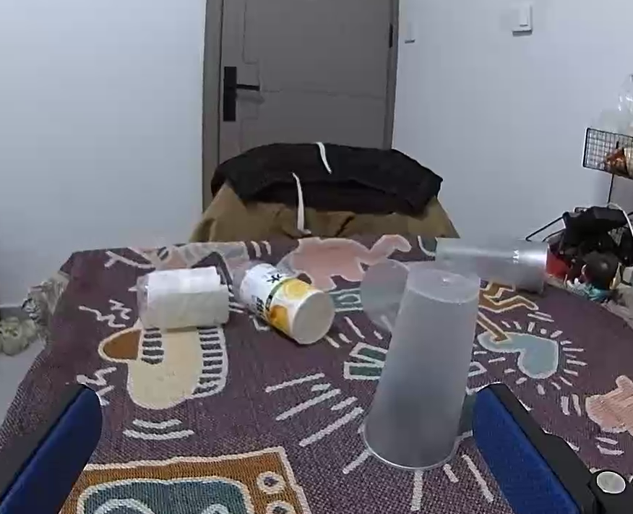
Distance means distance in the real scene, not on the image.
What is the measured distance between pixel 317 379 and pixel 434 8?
1724 millimetres

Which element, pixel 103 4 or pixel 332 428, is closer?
pixel 332 428

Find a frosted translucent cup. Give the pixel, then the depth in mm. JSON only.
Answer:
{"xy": [421, 369], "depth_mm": 304}

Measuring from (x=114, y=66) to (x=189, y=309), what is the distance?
1518 millimetres

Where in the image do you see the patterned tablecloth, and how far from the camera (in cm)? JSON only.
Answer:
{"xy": [208, 513], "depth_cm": 26.5}

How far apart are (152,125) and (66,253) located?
68.6 centimetres

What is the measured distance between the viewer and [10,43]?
4.436ft

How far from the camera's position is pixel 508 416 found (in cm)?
9.4

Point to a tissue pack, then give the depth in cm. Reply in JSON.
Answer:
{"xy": [183, 296], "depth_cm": 48.3}

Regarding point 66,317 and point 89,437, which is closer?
point 89,437

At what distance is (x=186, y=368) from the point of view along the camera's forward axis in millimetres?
433

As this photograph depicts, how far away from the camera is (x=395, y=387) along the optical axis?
1.038ft

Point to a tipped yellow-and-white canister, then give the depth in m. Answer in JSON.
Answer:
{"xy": [287, 307], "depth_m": 0.478}

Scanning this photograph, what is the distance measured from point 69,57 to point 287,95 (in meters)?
0.955

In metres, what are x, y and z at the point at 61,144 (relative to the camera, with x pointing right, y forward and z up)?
(-1.052, 1.591, 0.473)

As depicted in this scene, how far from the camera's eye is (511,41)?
124.2 cm

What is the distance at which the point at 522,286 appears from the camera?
67.0 centimetres

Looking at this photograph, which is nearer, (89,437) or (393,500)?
(89,437)

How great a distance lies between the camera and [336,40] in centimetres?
184.1

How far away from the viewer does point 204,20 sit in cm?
162.2

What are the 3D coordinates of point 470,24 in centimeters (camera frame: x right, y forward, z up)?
(58.5, 141.9, 85.2)
